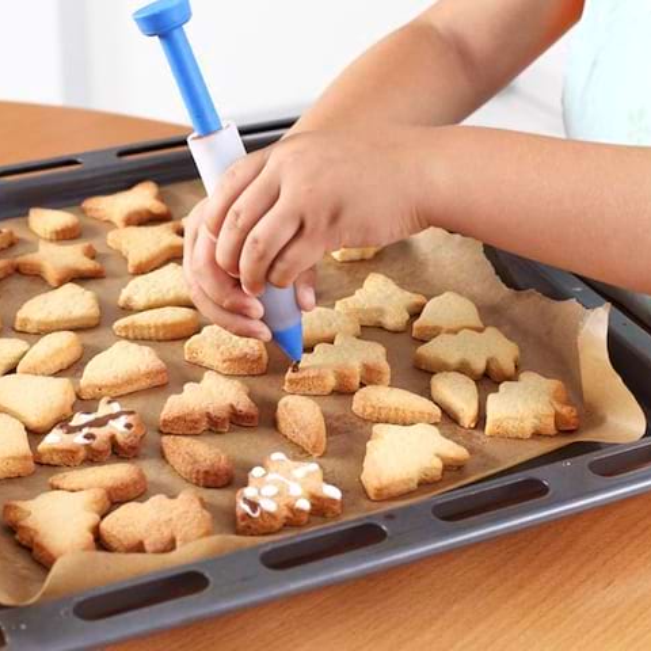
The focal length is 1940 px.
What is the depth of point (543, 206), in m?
1.073
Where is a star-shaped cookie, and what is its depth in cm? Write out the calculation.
Position in the image: (61, 262)
Edge pixels: (16, 263), (103, 267)
Size in pixels = sqrt((103 - 16)**2 + (267 - 263)**2) = 87 px
Real size ~ 5.5 cm
Depth = focal length * real size / size in pixels = 1940 * 5.5 / 87 = 122.6 cm
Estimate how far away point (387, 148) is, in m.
1.067
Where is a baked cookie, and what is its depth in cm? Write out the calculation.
Position in the image: (156, 524)
Edge pixels: (101, 535), (210, 516)
Size in pixels = sqrt((210 - 101)**2 + (535 - 516)**2) = 111 px
Real size ~ 5.6 cm
Depth = focal length * real size / size in pixels = 1940 * 5.6 / 111 = 97.9 cm
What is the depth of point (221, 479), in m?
1.032
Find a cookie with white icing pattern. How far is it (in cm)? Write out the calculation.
Position in the image: (284, 497)
Edge pixels: (236, 507), (334, 486)
Size in pixels = sqrt((334 - 236)**2 + (507 - 486)**2) = 100 px
Real size ~ 5.2 cm
Depth = focal length * real size / size in pixels = 1940 * 5.2 / 100 = 100.9 cm
